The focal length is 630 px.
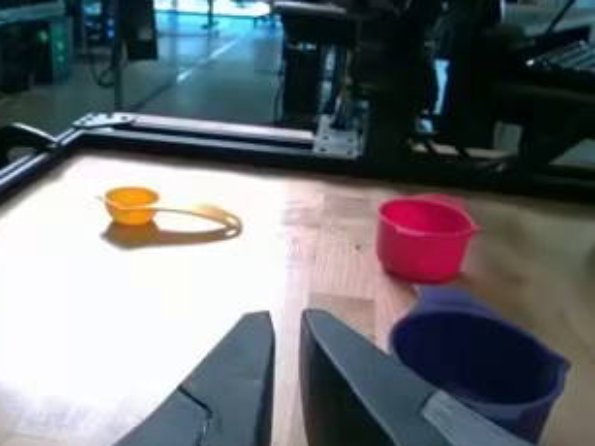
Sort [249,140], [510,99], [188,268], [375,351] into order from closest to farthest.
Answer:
[375,351] < [188,268] < [249,140] < [510,99]

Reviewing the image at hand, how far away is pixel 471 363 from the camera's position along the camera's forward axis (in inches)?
14.05

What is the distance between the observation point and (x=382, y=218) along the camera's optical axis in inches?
20.33

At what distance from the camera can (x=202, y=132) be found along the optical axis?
2.622 ft

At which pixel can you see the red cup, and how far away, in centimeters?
(423, 241), 49.3 centimeters

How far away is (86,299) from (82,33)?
537.5cm

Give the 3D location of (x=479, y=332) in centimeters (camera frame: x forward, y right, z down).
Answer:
(35.3, 9.8, 6.0)

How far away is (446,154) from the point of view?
0.77m

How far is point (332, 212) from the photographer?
0.63 meters

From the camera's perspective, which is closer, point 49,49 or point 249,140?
point 249,140

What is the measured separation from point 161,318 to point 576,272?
1.156 feet

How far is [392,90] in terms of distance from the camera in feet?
2.31

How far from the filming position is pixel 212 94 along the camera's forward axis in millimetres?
3984

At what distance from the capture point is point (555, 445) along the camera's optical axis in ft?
1.14

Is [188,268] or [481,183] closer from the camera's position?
[188,268]

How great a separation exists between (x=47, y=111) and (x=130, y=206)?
155.85 inches

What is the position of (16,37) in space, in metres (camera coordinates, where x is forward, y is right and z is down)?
(4.679, -2.184, -1.439)

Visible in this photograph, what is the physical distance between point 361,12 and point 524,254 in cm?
25.4
